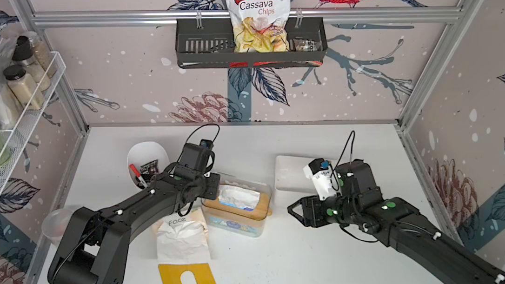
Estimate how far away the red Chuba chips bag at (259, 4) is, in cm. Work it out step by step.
Edges: (227, 6), (291, 3)
Actual size: about 15.8 cm
Size in the image = sqrt((291 - 227)^2 + (6 - 3)^2) = 64 px
Focal length: about 340 px
Distance = focal length * actual size / size in the image = 340 * 15.8 / 64 = 83.9 cm
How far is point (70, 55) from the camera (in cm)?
106.9
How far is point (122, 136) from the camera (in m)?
1.22
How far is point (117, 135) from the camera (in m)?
1.23
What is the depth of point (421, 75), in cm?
112.3
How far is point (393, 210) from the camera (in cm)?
59.8
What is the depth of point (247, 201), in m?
0.92
